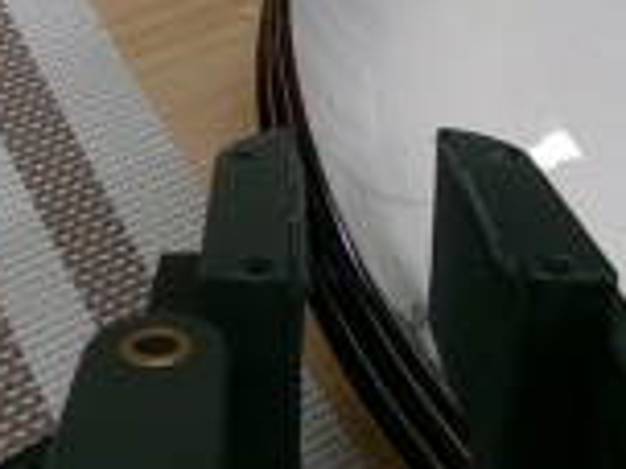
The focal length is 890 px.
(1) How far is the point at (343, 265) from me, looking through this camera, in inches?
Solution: 3.6 inches.
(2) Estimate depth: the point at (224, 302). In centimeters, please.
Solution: 7.4 centimeters.
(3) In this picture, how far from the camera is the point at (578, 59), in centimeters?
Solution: 15.9 centimeters.
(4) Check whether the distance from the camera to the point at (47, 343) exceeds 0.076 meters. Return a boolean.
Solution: True
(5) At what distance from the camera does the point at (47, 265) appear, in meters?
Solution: 0.139 meters.
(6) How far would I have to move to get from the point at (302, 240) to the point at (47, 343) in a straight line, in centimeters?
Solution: 6.8 centimeters.
